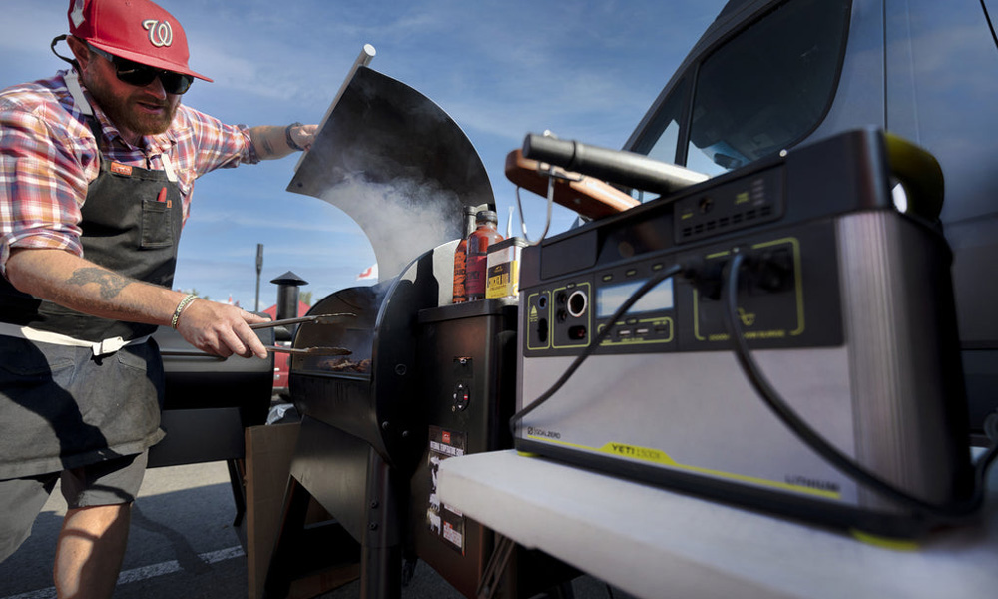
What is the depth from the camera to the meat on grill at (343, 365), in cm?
150.3
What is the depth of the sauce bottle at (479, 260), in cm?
118.8
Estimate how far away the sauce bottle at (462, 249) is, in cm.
125.9
